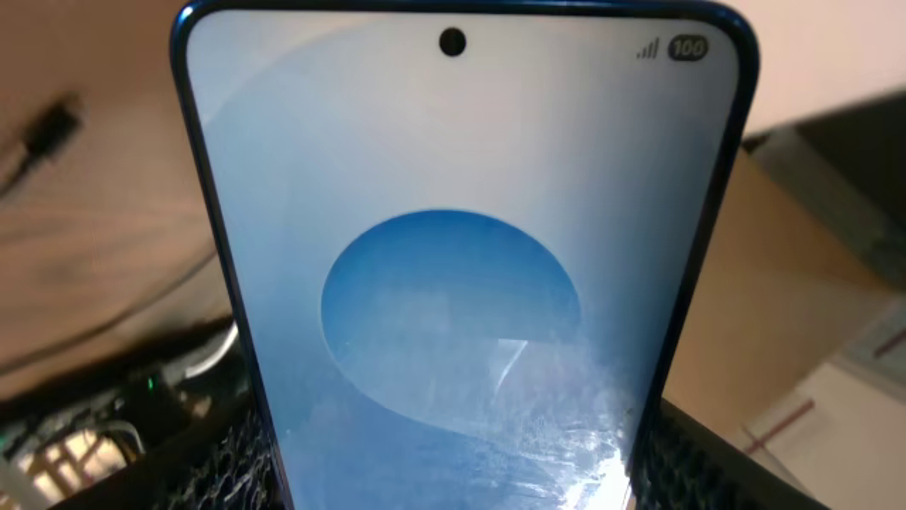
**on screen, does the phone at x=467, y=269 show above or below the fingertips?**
above

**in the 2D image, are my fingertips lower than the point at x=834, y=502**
no

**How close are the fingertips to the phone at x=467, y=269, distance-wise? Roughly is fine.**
0.04 m

